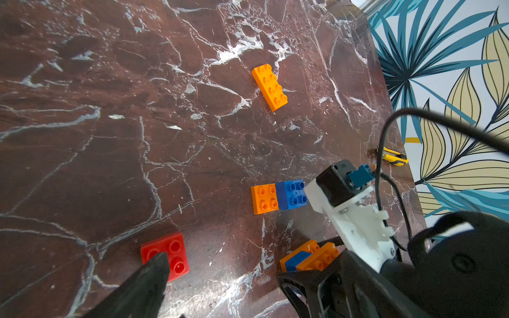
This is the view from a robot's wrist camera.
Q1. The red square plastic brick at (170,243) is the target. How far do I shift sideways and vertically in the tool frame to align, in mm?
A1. Move the gripper 68 millimeters to the left and 36 millimeters down.

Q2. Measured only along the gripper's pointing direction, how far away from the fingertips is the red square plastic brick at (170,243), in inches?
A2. It's 1.5 inches.

